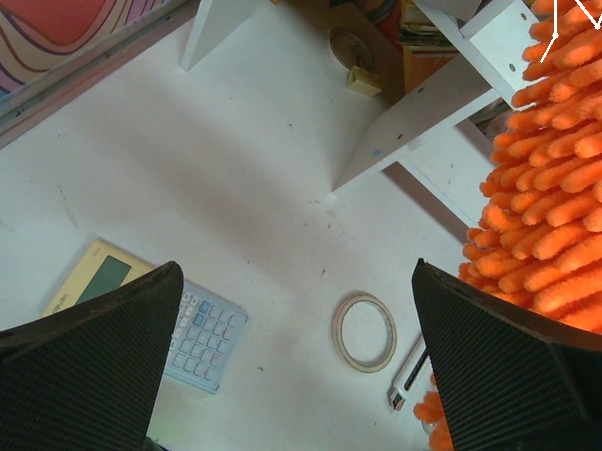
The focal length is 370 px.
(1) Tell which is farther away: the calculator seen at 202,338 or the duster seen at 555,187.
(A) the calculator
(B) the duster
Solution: A
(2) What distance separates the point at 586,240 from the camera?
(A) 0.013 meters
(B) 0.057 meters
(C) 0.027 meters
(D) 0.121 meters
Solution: D
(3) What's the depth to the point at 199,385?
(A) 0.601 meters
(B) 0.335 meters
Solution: B
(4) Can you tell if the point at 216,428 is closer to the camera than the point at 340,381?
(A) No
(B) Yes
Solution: B
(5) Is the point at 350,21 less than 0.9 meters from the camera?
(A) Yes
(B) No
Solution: A
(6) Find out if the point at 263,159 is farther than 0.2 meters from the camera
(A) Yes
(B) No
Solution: A
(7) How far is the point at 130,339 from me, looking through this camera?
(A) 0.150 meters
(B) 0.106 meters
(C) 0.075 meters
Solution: B
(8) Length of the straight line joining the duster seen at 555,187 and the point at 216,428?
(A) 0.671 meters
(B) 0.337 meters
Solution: B
